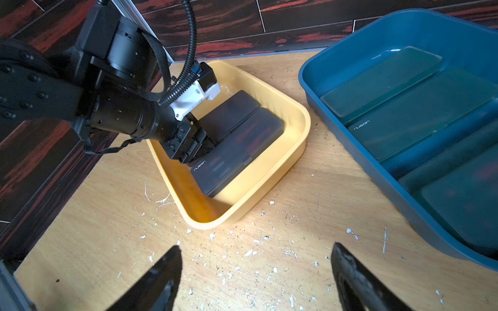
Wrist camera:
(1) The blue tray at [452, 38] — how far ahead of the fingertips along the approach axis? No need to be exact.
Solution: 11 in.
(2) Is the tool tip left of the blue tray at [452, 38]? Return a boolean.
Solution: True
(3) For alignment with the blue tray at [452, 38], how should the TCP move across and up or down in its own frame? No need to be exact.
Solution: Right 12 in, up 5 in.
